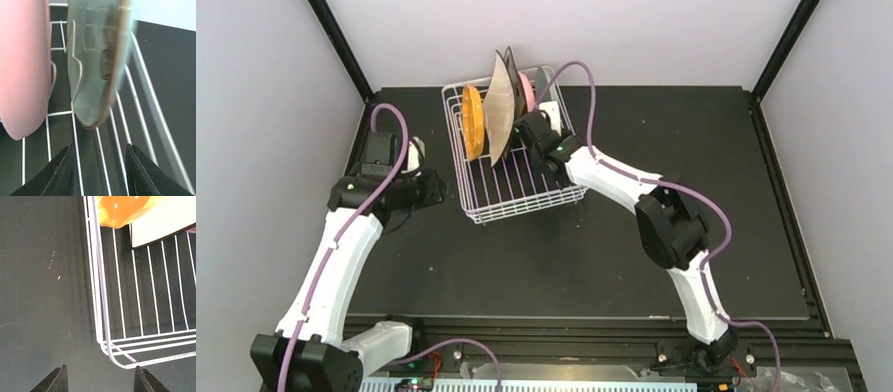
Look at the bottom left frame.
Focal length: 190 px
> Point the gripper at the orange plate @ (124, 208): going by the camera picture, up or down?
Up
> how much to nudge the hand left or right for the orange plate @ (124, 208)
2.6 cm right
> Along the gripper's forward direction, how far do the fingertips have left to the orange plate @ (124, 208)?
19.4 cm
